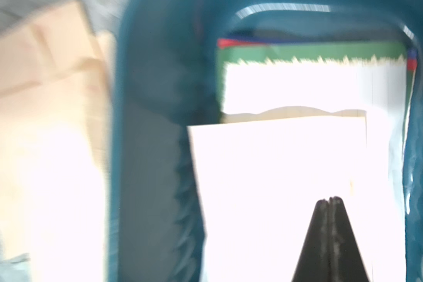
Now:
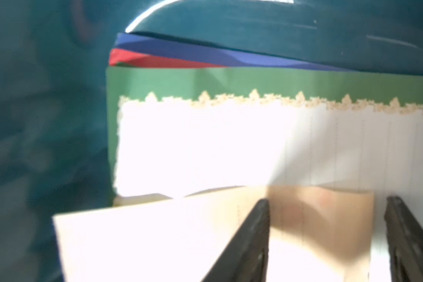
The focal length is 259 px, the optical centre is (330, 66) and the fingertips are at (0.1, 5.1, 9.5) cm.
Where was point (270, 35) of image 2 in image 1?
[302, 25]
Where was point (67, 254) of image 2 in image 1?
[195, 148]
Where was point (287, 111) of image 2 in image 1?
[313, 66]
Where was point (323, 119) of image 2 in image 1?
[334, 70]
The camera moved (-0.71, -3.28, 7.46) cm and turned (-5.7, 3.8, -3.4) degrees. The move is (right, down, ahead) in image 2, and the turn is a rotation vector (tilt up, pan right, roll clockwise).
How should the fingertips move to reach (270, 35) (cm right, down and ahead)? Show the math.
Match in image 1: (302, 25)
Lens distortion: small, but non-square pixels can throw off triangulation
Depth by eye ≈ 9.2 cm
Right of the camera = (x - centre x) × depth / focal length = (270 - 330) × 9.2 / 259 = -2.1 cm
Down from the camera = (y - centre y) × depth / focal length = (35 - 66) × 9.2 / 259 = -1.1 cm
Offset = (right, down, depth) - fingertips = (-2.1, -1.1, 9.2) - (0.1, 5.1, 9.5) = (-2.2, -6.2, -0.3) cm
Would closing now pinch that exact spot? no
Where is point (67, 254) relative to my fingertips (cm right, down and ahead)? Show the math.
Match in image 1: (195, 148)
Lens distortion: small
Corrected for the turn = (195, 148) rotated by (5.7, -3.8, 3.4) degrees = (172, 114)
Disparity in y = 114 - 254 = -140 px
Pixels from centre = 114 - 66 = 48 px
Depth = (focal length × move down - pixels from centre × move ahead) / disparity = (259 × (-3.28) - 48 × 7.46) / (-140) = (-849.52 - 358.08) / (-140) = -1207.6 / (-140) = 8.6 cm
Right of the camera ≈ -8.8 cm
Down from the camera ≈ 5.9 cm
Offset = (right, down, depth) - fingertips = (-8.8, 5.9, 8.6) - (0.1, 5.1, 9.5) = (-8.9, 0.8, -0.9) cm
Would closing now pinch that exact spot? no
